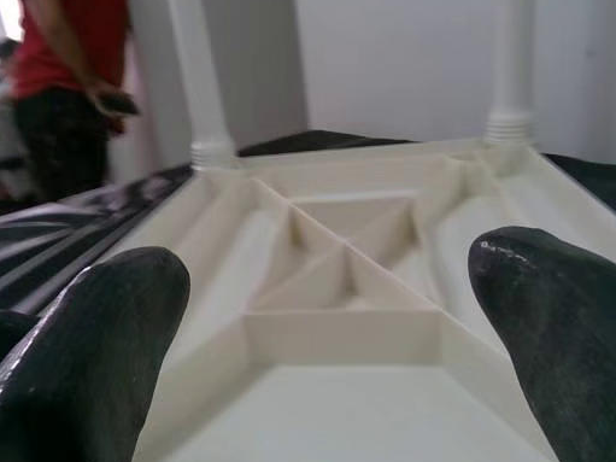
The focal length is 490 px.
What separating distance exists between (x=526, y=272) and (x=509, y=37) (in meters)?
0.452

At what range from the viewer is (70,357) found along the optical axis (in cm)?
6.0

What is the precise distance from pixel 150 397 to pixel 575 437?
0.068m

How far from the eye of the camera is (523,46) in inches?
18.35

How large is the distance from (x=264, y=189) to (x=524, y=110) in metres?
0.259

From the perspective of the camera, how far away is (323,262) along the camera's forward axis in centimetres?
28.7

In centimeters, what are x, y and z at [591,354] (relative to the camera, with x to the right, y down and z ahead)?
(3.8, 1.6, 6.7)

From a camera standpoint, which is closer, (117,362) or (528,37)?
(117,362)

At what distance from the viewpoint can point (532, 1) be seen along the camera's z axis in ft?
1.517

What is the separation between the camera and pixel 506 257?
90 millimetres

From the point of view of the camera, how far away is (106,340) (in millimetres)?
66

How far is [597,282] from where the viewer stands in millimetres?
72

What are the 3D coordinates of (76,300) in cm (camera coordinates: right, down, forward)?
(-3.4, 1.0, 7.0)

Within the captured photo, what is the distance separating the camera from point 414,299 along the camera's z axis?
0.796 ft

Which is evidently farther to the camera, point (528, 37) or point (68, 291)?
point (528, 37)

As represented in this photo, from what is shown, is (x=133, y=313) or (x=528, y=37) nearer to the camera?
(x=133, y=313)

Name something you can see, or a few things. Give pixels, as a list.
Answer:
- person (66, 63)
